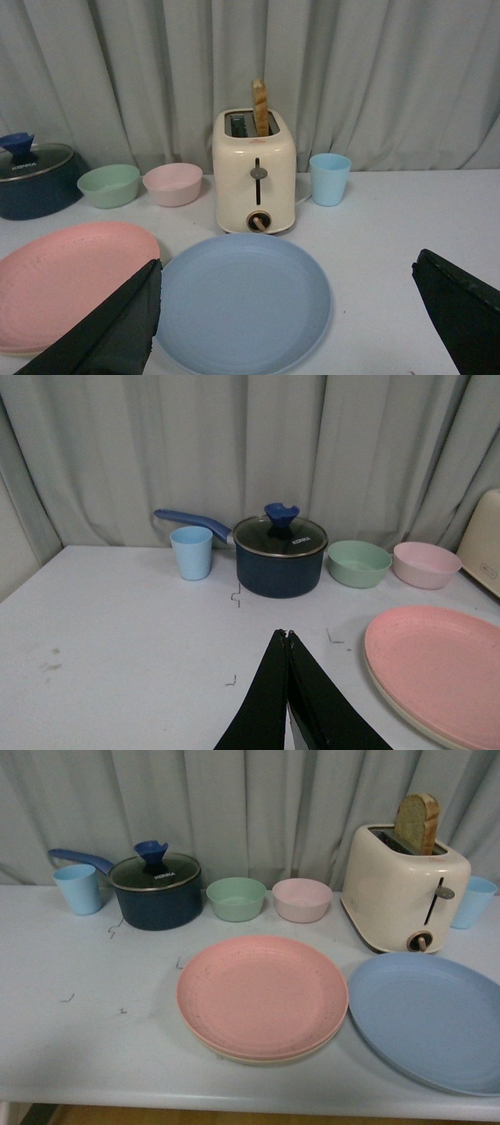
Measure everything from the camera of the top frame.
Question: Robot, how far forward along the gripper's axis is the blue plate at 241,305 from your fingertips? Answer in millimetres. Roughly is fine.
Answer: Close to 197 mm.

Question: Shift needed to aim at the blue plate at 241,305, excluding any forward motion? Answer in millimetres. Roughly is fine.
Answer: Move the gripper 20 mm left and 258 mm down.

